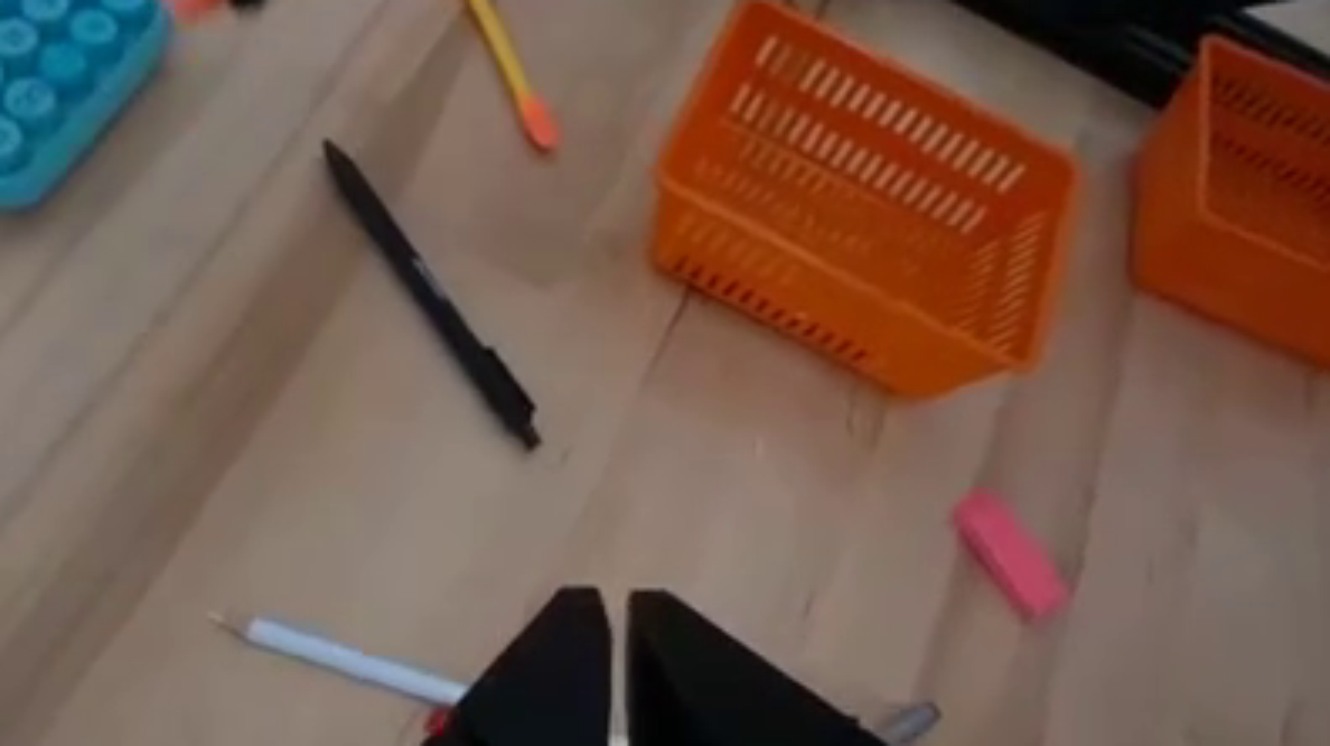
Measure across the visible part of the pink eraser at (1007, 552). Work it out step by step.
Real size ≈ 5.1 cm
Opposite edges: (965, 499), (1053, 610)
Apparent size = √((1053 − 965)² + (610 − 499)²) = 142 px
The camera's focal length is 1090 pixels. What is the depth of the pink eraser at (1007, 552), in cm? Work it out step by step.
Depth = focal length × real size / apparent size = 1090 × 5.1 / 142 = 39.1 cm
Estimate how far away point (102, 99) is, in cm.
38.7
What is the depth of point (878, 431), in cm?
42.6
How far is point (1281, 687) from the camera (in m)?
0.42
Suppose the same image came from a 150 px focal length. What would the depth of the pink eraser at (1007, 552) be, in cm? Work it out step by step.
Depth = focal length × real size / apparent size = 150 × 5.1 / 142 = 5.4 cm
